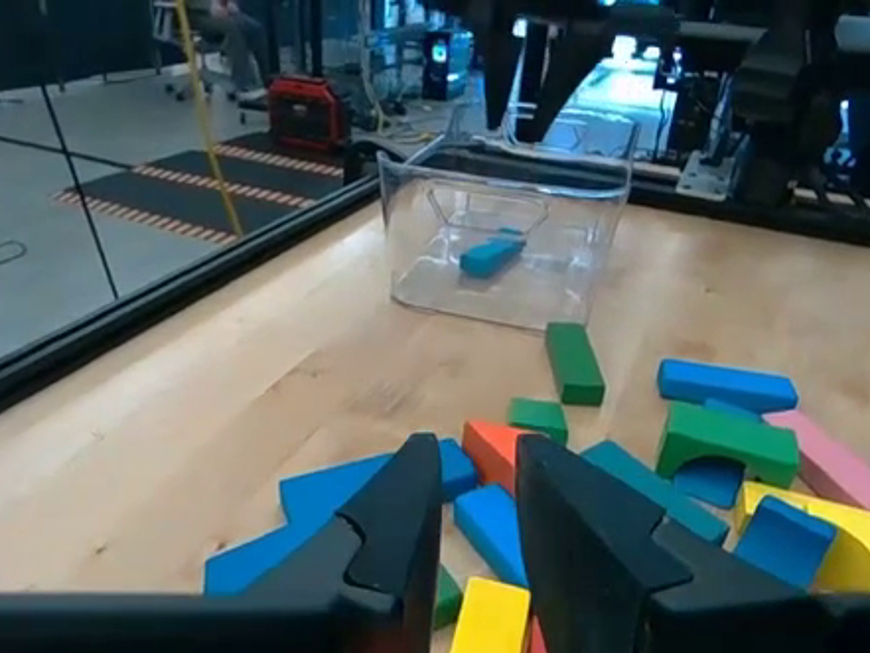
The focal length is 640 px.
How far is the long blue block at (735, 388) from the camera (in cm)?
35.2
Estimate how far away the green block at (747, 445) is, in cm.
29.2
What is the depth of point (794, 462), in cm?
29.5
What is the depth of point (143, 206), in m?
2.947
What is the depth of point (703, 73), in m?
1.037
